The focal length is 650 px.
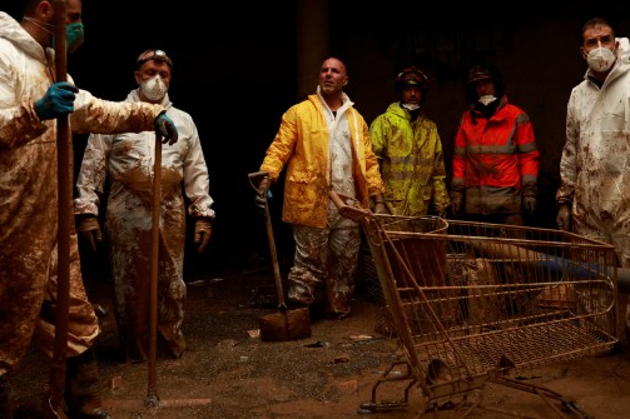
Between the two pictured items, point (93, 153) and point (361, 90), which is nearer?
point (93, 153)

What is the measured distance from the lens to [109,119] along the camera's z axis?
3570mm

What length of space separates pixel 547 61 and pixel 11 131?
6.86 m

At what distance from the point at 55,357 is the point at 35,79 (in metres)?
1.32

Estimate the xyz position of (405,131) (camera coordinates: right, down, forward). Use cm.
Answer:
(87, -74, 621)

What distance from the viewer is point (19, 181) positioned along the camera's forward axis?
10.3 feet

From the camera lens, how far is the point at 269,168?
5.53m

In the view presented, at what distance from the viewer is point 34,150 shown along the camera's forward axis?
3.20 meters

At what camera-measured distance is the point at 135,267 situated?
4732 mm

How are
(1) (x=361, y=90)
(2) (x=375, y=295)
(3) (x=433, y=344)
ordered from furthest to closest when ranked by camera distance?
(1) (x=361, y=90) > (2) (x=375, y=295) > (3) (x=433, y=344)

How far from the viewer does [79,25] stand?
3.30 meters

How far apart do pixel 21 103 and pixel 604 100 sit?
3.54 m

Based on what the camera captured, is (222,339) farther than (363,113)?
No

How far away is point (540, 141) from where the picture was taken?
8.09 m

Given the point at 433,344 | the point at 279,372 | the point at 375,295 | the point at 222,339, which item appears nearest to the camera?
the point at 433,344

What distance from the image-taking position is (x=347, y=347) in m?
4.96

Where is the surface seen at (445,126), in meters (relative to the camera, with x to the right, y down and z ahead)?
(1.69, -1.07, 8.35)

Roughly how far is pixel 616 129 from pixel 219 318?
3745 mm

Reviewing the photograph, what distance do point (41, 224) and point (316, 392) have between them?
1820mm

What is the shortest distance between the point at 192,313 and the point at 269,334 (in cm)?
138

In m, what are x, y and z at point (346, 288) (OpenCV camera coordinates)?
(0.29, 0.71, 5.92)

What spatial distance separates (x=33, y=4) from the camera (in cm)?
331

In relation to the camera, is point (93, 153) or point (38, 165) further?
point (93, 153)
